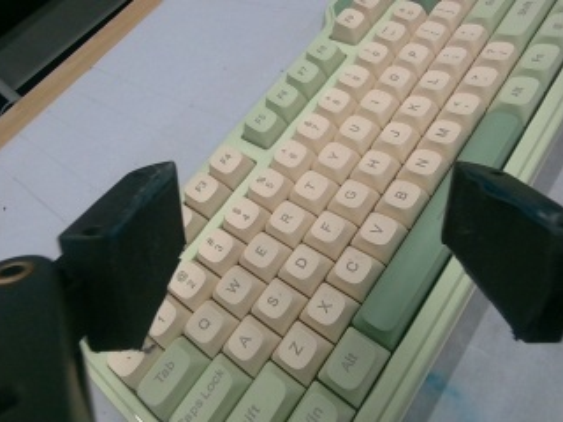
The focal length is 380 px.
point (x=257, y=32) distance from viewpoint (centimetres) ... 31.5
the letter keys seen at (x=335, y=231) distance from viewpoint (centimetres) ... 16.1
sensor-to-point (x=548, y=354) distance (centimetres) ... 13.9
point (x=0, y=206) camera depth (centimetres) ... 29.7
